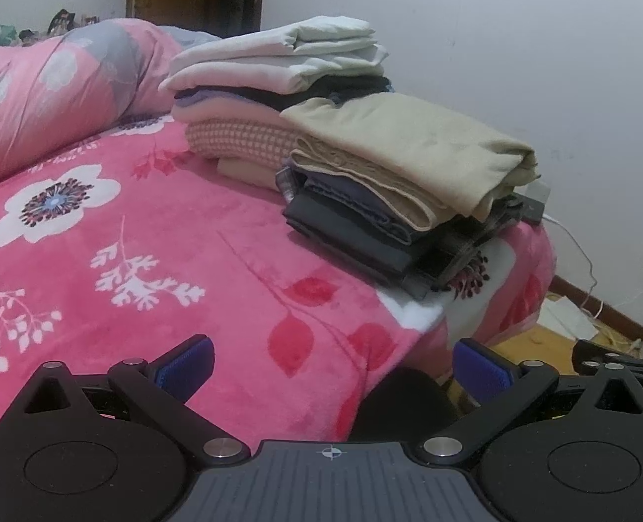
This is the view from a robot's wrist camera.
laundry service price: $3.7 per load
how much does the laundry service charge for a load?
it charges $3.7 per load.
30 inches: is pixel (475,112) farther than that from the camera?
yes
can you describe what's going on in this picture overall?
two stacks of folded clothes sit near the edge of a bed with a pink floral cover, and a bunched-up pink duvet lies further back. a dark gripper with blue pads shows at the bottom of the view. there's a plain pale wall behind, with a white cable near the floor on the right.
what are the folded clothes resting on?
they're on a bed with a pink flower-patterned cover.
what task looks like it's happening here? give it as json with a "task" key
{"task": "folding and stacking clothes on a bed"}
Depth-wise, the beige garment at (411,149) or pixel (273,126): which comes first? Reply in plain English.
The beige garment at (411,149) is closest.
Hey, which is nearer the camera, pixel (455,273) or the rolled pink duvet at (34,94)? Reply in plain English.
Should be pixel (455,273).
